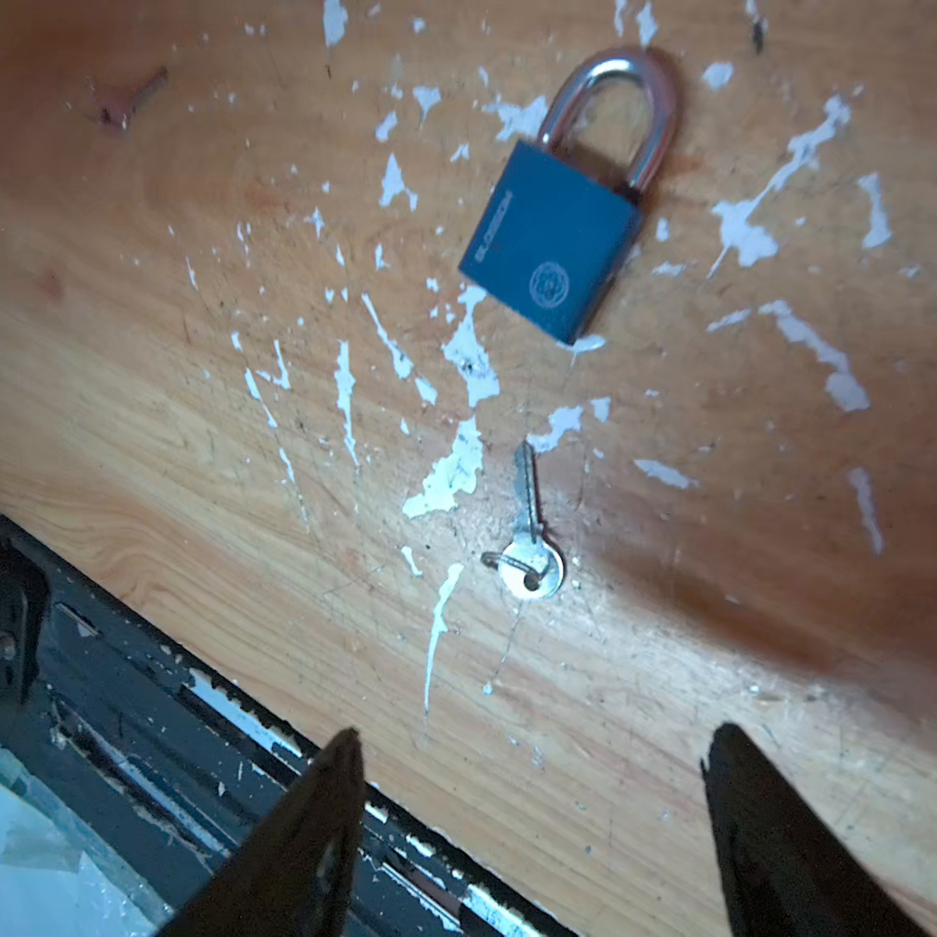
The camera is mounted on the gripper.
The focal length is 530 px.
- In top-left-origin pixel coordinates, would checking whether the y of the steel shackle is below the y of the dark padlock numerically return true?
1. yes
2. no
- 1. yes
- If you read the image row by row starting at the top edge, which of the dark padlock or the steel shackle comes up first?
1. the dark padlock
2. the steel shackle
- 2. the steel shackle
